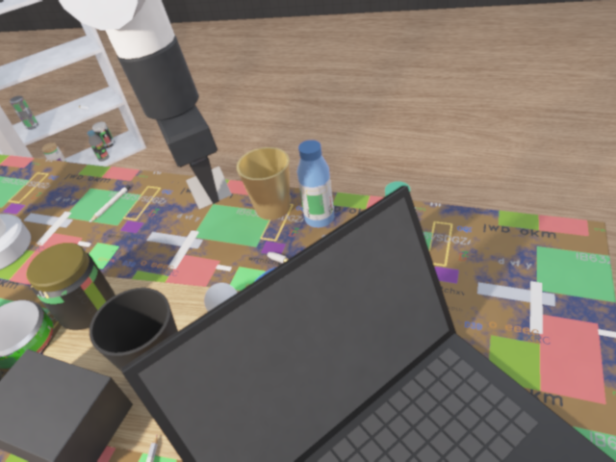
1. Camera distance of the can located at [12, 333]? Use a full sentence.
From the lens, the can located at [12, 333] is about 60.6 cm away.
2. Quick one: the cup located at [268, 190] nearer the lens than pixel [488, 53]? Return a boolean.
true
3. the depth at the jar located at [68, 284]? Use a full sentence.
The range from the camera to the jar located at [68, 284] is 58.3 cm.
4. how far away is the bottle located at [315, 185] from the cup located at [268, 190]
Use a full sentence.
The Euclidean distance from the cup located at [268, 190] to the bottle located at [315, 185] measures 7.1 cm.
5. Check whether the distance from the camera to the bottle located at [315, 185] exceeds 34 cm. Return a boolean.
true
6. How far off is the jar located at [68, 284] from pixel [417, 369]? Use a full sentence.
The distance from pixel [417, 369] to the jar located at [68, 284] is 41.3 cm.
